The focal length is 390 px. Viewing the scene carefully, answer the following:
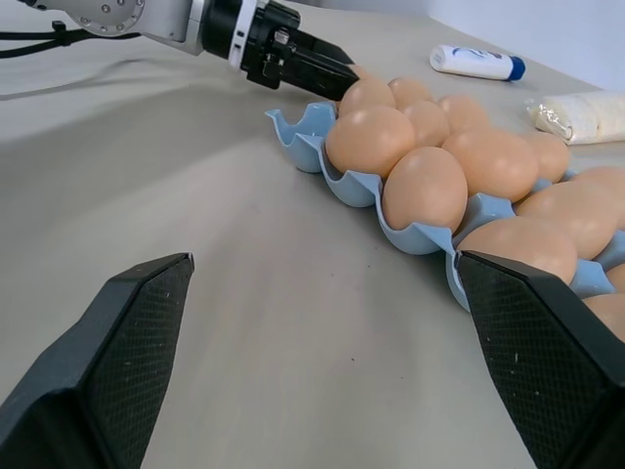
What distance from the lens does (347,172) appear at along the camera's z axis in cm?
20.6

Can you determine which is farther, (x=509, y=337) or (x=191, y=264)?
(x=191, y=264)

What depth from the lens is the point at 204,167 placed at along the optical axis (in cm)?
24.7

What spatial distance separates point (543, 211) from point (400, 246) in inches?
2.94

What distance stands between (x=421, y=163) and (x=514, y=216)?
0.184ft

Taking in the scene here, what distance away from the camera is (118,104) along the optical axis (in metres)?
0.295

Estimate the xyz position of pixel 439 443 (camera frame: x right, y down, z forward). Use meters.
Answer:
(0.047, 0.073, 0.133)

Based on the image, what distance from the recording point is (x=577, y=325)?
64 millimetres

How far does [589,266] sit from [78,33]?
1.332ft

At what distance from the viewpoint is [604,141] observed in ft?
1.316

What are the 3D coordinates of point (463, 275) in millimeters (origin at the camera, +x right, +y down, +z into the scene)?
(42, 11, 103)

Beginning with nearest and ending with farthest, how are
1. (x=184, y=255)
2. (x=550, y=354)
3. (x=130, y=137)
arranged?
(x=550, y=354) → (x=184, y=255) → (x=130, y=137)

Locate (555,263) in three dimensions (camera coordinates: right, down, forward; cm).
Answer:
(10.4, 1.2, 16.0)

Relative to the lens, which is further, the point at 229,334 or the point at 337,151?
the point at 337,151

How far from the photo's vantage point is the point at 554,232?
16.7cm

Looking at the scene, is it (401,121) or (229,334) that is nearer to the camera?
(229,334)

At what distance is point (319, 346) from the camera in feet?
0.521

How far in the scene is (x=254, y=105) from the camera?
33.5cm

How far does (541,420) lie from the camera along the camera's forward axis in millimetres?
68

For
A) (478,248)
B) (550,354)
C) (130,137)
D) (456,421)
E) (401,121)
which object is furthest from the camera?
(130,137)

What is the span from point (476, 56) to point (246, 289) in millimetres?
504

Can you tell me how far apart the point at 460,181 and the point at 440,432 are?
0.379 ft

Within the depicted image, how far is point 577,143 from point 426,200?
299 millimetres
